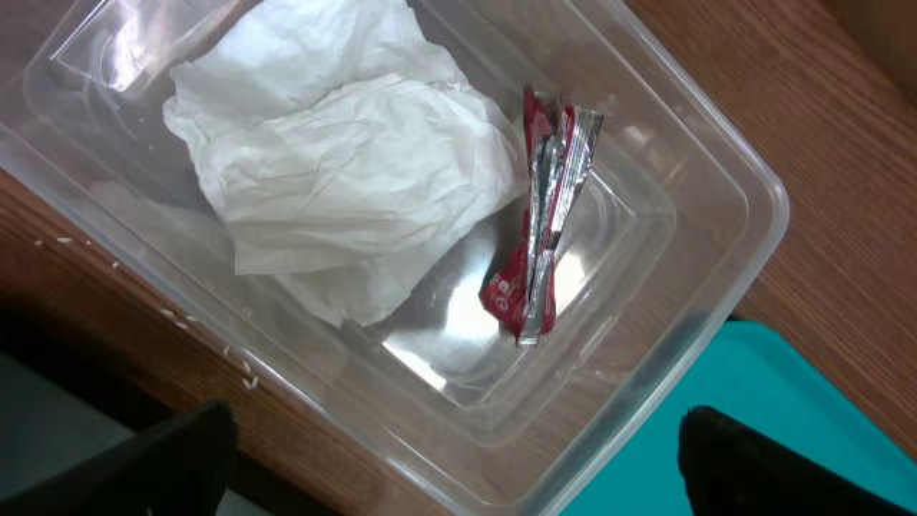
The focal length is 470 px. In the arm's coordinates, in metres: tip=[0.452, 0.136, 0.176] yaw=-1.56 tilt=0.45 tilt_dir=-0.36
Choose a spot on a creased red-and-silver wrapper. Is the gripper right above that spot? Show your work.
Creased red-and-silver wrapper: at (562, 123)
Where the gripper would land: (407, 306)
Offset right in the picture ≈ 0.060 m
Offset up in the picture ≈ 0.088 m
Picture right, in the arm's axes = (cos(yaw), sin(yaw)) = (cos(-1.56), sin(-1.56)) = (0.011, -1.000)
Picture up, in the arm's axes = (-sin(yaw), cos(yaw)) = (1.000, 0.011)
Move = offset right · picture right + offset up · picture up = 0.060 · (0.011, -1.000) + 0.088 · (1.000, 0.011) = (0.089, -0.059) m
New position = tip + move = (0.452, 0.136) + (0.089, -0.059) = (0.541, 0.077) m
Length of the move = √(0.089² + (-0.059)²) = 0.107 m
Lined up (within 0.02 m)? 0.107 ≥ 0.02, so no
